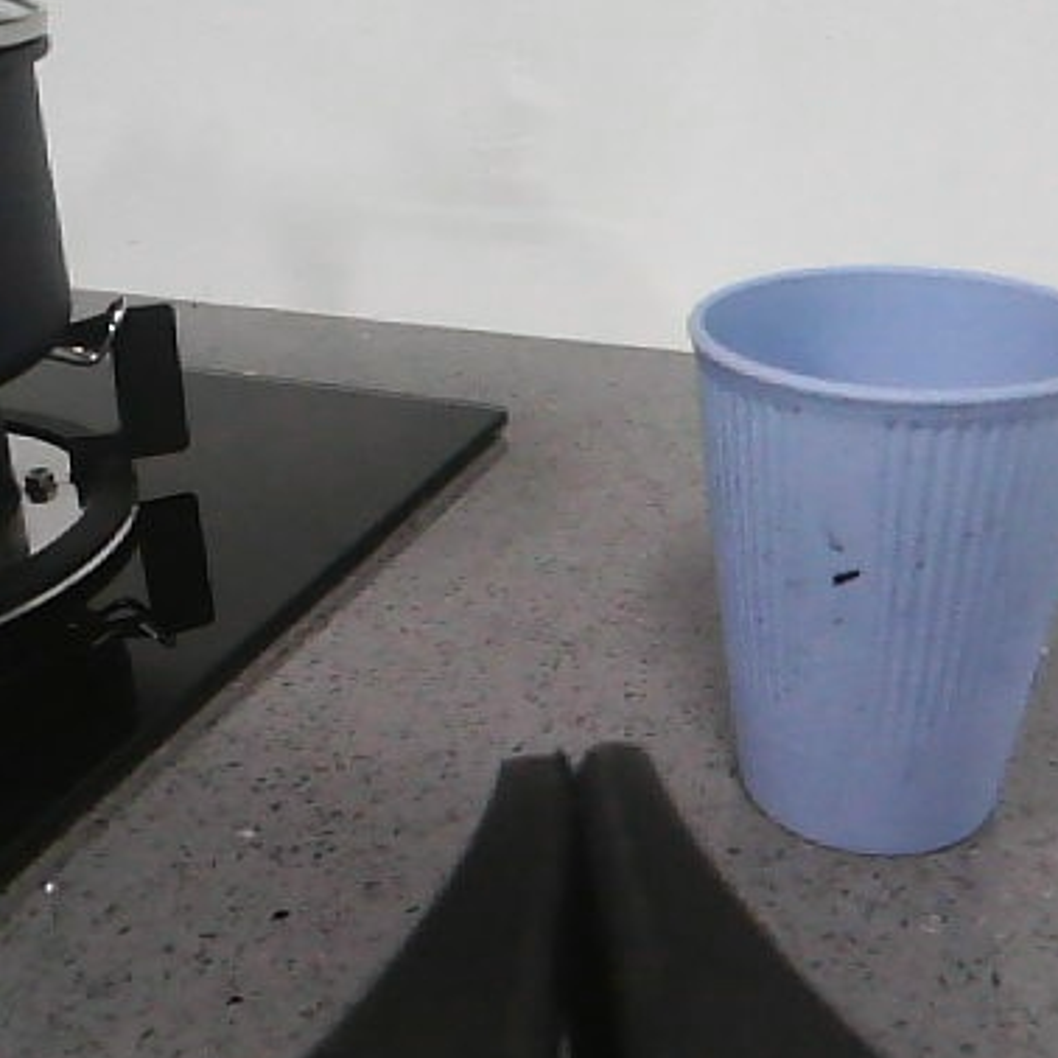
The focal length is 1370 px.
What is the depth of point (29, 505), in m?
0.419
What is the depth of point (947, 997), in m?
0.250
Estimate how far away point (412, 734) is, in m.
0.332
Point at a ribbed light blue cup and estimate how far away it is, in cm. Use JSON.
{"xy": [905, 418], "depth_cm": 22.8}
